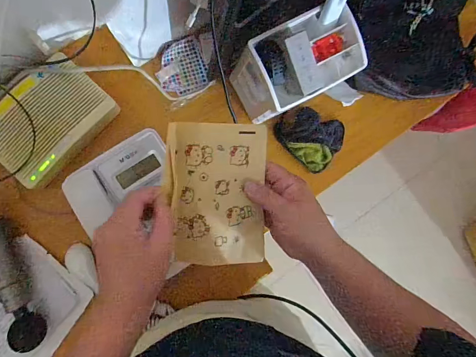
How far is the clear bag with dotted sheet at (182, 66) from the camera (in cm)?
77.4
